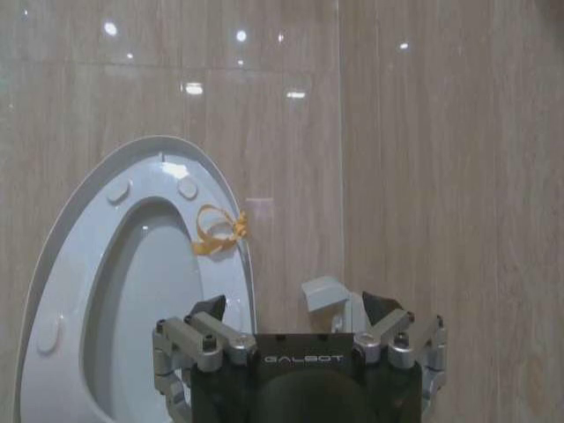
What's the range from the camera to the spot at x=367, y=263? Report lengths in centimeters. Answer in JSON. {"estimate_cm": 77.8}
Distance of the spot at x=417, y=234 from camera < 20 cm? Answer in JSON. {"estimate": false}
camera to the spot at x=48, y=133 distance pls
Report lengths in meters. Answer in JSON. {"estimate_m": 0.767}
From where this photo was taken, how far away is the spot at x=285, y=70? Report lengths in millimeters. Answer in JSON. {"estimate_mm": 891}
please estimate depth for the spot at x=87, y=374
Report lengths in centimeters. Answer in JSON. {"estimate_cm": 46.7}
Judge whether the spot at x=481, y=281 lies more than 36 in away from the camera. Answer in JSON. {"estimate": false}
